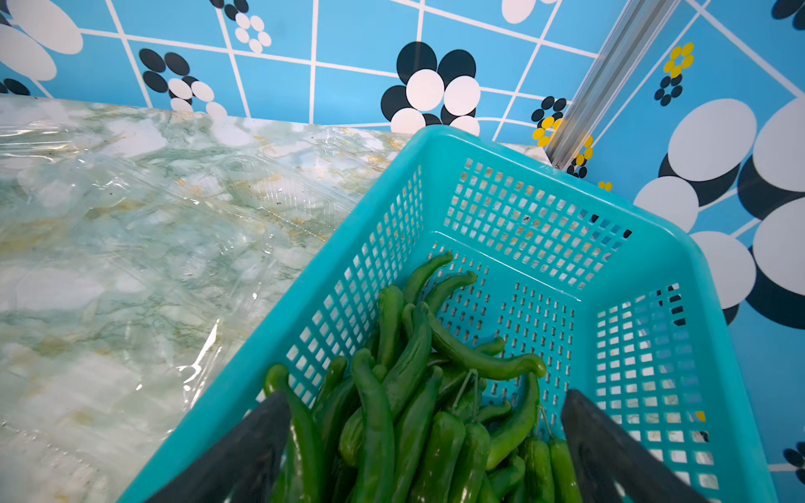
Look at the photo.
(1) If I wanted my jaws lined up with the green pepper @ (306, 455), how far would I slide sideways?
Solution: Left 4.9 centimeters
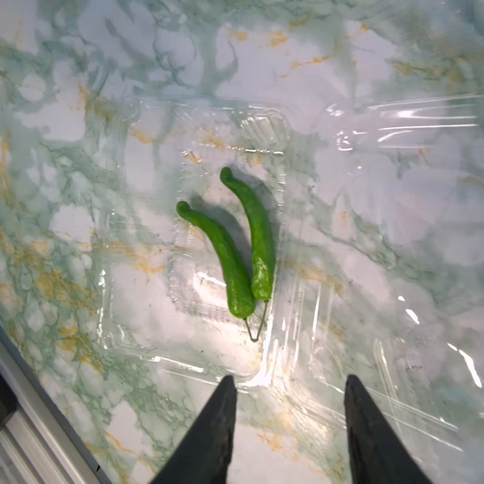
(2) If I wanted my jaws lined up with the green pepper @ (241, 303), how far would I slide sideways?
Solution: Left 3.1 centimeters
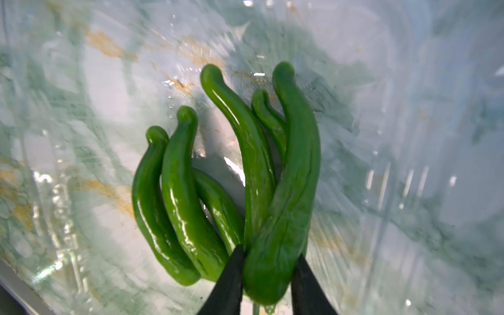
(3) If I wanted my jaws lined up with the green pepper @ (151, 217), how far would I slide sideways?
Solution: Left 6.6 centimeters
